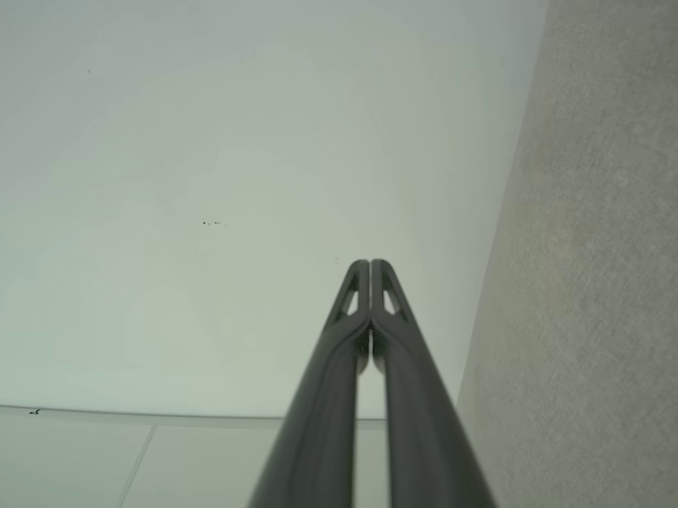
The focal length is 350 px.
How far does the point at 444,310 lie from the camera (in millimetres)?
710

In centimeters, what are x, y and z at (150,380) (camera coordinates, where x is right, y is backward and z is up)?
(-47.1, -88.7, -31.7)

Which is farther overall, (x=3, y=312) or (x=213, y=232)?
(x=3, y=312)

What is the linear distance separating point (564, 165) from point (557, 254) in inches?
2.47

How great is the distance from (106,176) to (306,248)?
37.7cm

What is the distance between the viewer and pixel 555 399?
0.771 feet

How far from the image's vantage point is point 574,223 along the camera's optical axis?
0.213 metres

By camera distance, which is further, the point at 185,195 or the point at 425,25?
the point at 185,195

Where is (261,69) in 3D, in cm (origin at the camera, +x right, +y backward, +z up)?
(-11.9, -53.4, 28.7)

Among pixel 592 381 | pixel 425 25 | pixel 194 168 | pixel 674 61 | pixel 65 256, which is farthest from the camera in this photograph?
pixel 65 256

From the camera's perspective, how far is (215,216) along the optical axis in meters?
0.648

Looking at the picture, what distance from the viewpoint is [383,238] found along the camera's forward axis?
0.657 metres

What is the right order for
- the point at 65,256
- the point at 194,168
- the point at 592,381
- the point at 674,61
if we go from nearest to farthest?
1. the point at 674,61
2. the point at 592,381
3. the point at 194,168
4. the point at 65,256

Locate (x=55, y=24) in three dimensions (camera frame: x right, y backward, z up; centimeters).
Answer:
(-41.1, -49.6, 33.3)

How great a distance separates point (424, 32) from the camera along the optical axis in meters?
0.484

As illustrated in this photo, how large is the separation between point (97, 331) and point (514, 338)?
879 mm

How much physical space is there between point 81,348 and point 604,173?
1.040 m

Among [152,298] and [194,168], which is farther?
[152,298]

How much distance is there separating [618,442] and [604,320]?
0.068m

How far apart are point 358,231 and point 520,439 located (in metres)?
0.439

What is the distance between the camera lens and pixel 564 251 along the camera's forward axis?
0.224m

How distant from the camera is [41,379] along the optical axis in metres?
0.912

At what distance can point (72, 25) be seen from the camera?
0.498 metres
